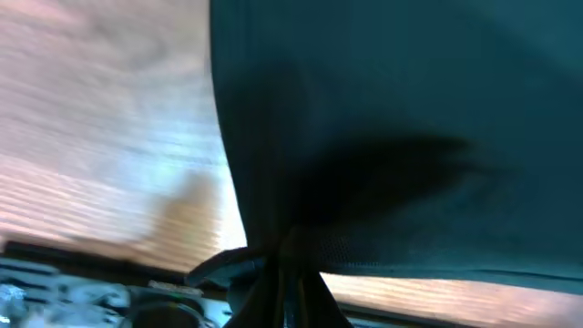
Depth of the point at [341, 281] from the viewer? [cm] about 32.6 cm
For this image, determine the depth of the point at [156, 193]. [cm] about 25.1 cm
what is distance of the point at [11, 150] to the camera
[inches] about 8.8 in
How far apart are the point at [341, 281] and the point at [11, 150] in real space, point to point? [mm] about 319 mm
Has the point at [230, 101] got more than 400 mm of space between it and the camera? no
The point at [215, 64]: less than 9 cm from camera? no
